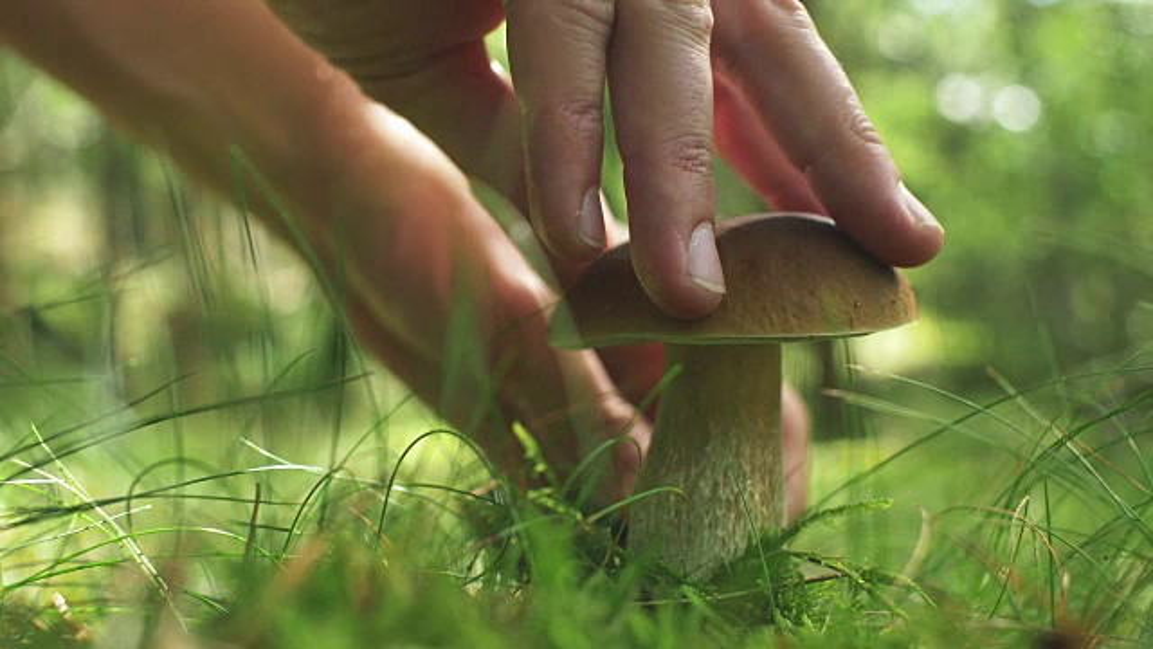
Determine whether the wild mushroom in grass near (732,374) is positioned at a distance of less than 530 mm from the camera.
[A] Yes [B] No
A
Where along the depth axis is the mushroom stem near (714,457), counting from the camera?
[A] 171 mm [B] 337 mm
B
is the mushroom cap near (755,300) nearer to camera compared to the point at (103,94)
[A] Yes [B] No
A
